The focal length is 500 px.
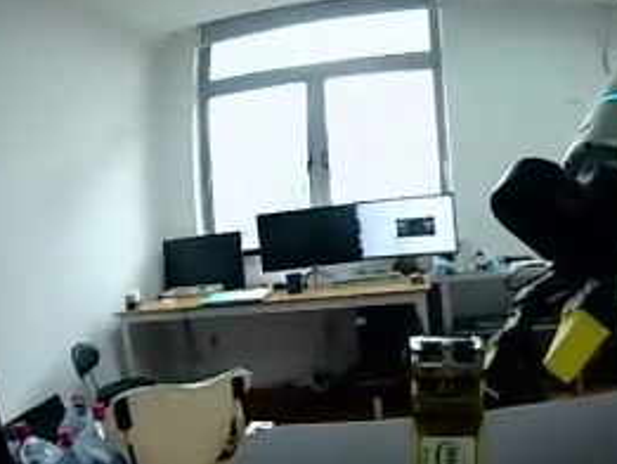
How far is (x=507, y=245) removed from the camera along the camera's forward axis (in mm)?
2873

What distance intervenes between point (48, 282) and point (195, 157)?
1459 millimetres

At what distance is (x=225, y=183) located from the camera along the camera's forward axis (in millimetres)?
3481

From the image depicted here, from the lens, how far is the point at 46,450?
158.2cm

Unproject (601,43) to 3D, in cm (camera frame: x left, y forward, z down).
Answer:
(-181.1, 270.1, -132.4)

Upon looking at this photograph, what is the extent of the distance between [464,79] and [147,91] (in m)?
2.162

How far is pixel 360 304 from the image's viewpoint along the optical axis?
2358mm

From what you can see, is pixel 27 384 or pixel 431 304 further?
pixel 431 304

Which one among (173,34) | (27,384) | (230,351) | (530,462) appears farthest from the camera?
(173,34)

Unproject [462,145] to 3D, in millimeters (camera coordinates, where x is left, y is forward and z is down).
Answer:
(-926, 2953, -551)

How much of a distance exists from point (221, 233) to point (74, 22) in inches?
65.74

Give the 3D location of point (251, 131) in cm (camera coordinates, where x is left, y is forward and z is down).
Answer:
(41.4, 341.9, -69.6)

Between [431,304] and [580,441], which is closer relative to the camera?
[580,441]

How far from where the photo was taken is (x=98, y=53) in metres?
2.796

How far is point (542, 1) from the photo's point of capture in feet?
9.186

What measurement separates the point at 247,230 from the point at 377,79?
132.6 cm

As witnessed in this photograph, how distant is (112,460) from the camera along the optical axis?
1580 mm

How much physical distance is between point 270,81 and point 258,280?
1.350 metres

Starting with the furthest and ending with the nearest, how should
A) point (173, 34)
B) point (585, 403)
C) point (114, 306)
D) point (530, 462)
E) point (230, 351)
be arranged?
1. point (173, 34)
2. point (230, 351)
3. point (114, 306)
4. point (585, 403)
5. point (530, 462)

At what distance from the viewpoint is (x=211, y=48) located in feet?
11.380

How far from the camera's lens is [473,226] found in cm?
292.5

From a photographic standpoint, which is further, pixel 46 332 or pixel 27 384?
pixel 46 332

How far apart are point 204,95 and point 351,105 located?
109.2 centimetres
